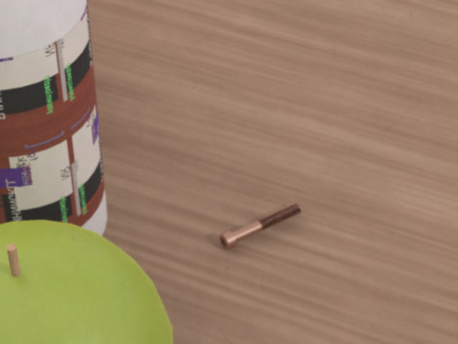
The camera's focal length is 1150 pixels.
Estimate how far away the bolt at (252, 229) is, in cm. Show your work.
True span ≈ 3.2 cm
Edge pixels: (220, 243), (300, 209)
Span in the image = √((300 - 220)² + (243 - 209)²) = 87 px
Depth = focal length · true span / span in the image = 1150 · 3.2 / 87 = 42.3 cm
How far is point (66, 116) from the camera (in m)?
0.360
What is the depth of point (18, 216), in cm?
37.8
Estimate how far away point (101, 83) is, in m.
0.474
